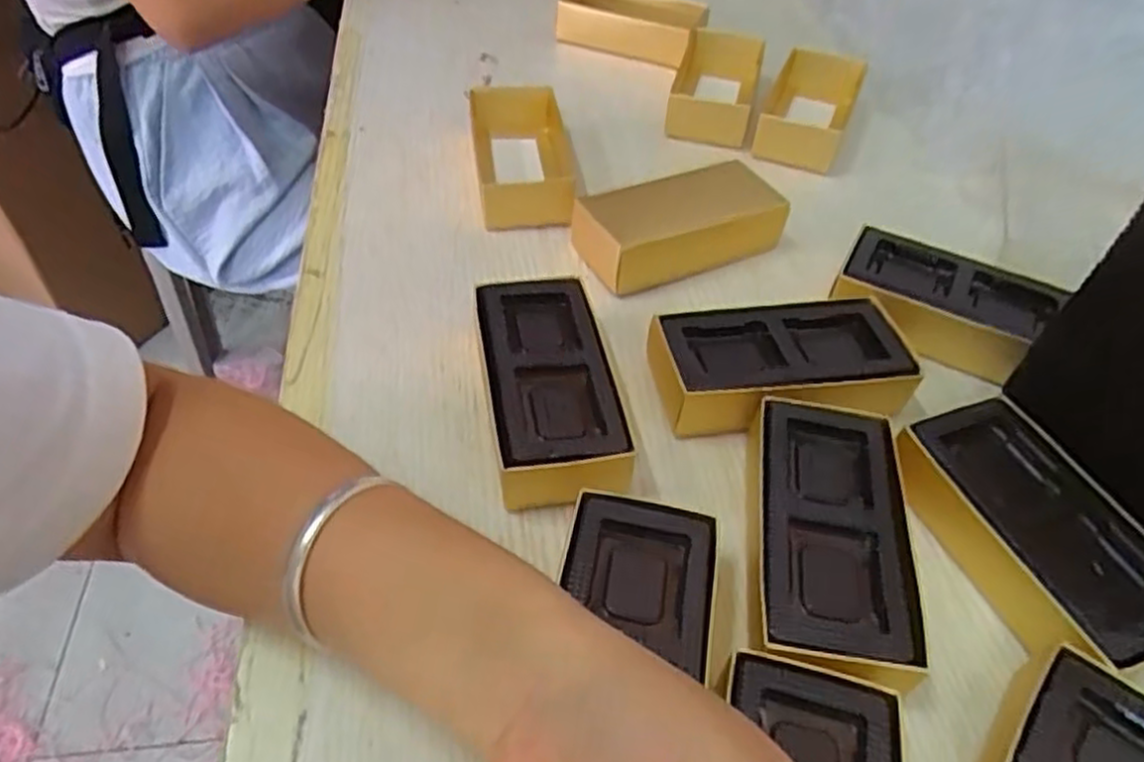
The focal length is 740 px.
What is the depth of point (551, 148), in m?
0.461
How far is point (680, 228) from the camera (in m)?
0.405
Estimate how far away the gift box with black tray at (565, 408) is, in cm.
34.3
